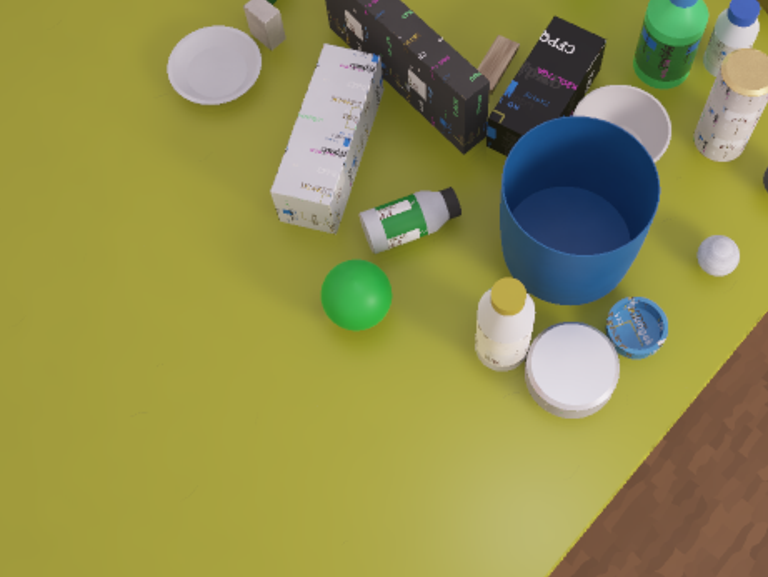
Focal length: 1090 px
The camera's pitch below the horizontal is 68 degrees.
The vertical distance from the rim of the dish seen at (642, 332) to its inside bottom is 16 millimetres.
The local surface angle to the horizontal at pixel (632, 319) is 0 degrees.
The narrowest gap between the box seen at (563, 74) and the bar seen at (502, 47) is 25 millimetres.
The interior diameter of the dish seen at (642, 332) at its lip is 49 millimetres.
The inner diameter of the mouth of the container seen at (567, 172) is 137 millimetres.
